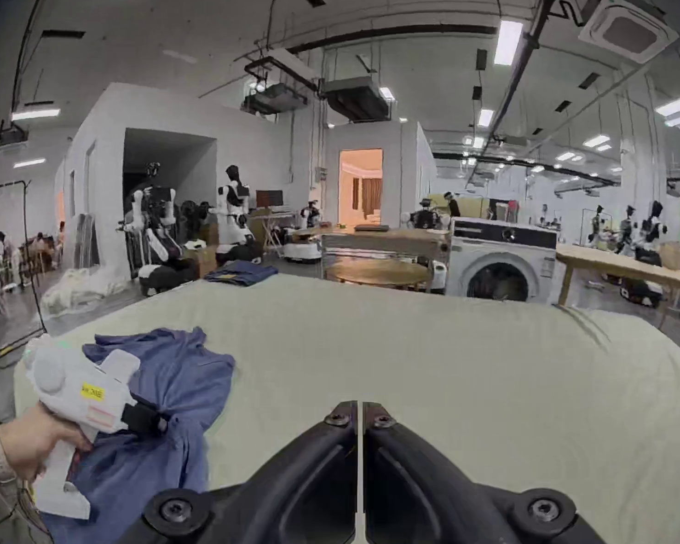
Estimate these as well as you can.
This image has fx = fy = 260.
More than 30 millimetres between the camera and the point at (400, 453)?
yes
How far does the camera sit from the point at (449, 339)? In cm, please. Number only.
56.7
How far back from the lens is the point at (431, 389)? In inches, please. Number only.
15.7
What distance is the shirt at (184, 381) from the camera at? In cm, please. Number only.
38.0
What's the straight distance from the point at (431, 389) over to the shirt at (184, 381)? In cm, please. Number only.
43.2
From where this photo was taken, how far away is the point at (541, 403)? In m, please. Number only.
0.319
